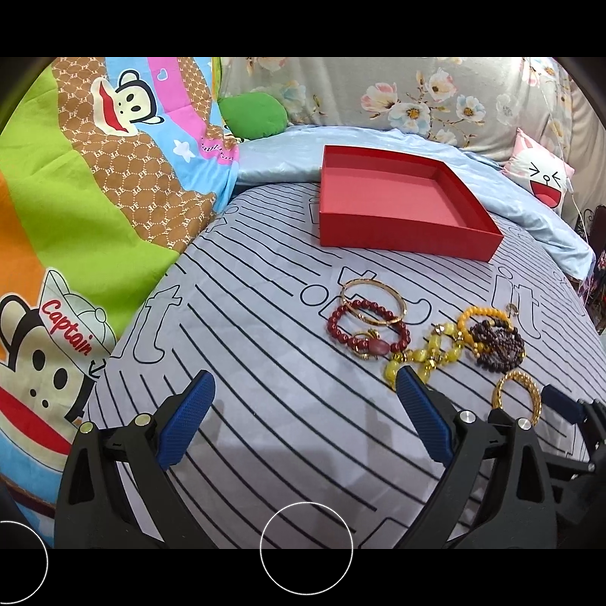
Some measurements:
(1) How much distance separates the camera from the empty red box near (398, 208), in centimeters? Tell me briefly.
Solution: Depth: 30.7 centimetres.
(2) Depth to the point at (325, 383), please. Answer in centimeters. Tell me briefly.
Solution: Approximately 15.3 centimetres.
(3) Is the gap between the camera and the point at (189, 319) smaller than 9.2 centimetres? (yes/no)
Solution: No.
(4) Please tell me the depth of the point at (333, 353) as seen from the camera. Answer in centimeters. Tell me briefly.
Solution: 16.9 centimetres from the camera.
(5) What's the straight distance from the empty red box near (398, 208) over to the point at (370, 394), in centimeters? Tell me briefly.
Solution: 27.6 centimetres or so.
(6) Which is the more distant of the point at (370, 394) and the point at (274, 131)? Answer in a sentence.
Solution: The point at (274, 131) is deeper.
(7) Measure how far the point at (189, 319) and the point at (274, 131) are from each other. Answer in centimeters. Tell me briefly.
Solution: 98.6 centimetres
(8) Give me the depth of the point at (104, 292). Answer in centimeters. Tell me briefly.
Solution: Around 20.3 centimetres.
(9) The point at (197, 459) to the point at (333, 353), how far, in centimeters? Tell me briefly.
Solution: About 12.4 centimetres apart.
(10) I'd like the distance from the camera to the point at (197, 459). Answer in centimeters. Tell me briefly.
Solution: Approximately 11.4 centimetres.
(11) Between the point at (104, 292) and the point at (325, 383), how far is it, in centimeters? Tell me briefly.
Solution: Somewhere around 26.6 centimetres.
